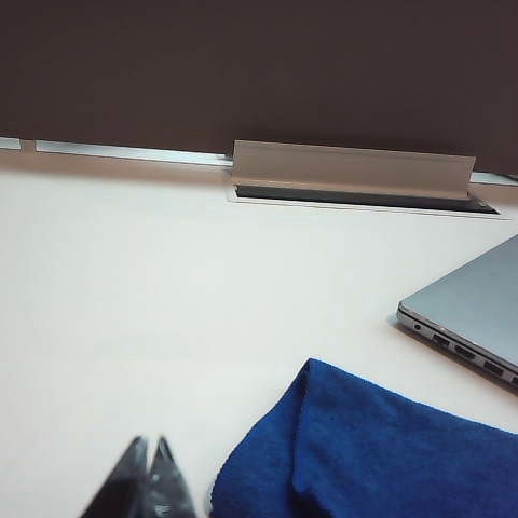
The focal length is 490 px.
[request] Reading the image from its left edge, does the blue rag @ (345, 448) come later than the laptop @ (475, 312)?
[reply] no
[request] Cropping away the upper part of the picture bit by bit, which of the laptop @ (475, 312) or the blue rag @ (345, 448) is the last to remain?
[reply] the blue rag
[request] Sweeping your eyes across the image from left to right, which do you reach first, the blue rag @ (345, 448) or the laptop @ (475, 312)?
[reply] the blue rag
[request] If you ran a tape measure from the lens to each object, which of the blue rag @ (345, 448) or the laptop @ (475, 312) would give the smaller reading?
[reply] the blue rag
